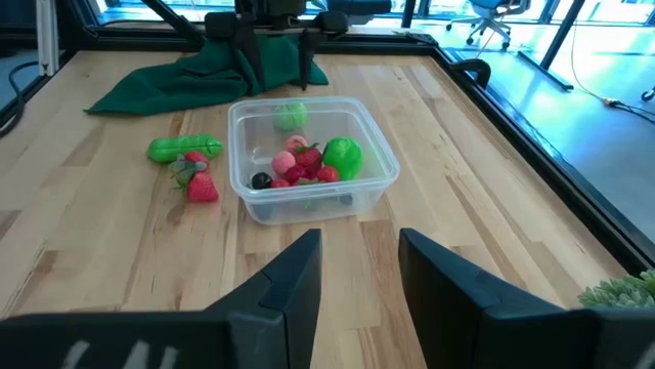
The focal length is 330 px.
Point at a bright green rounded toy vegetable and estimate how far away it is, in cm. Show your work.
Location: (342, 154)
Edge pixels: (323, 158), (362, 158)
Size in the image = 362 − 323 = 39 px
Real size ≈ 4.6 cm
Depth = focal length × real size ÷ size in the image = 330 × 4.6 ÷ 39 = 38.9 cm
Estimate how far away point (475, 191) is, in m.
0.422
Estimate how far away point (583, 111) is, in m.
2.458
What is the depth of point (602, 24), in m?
3.543
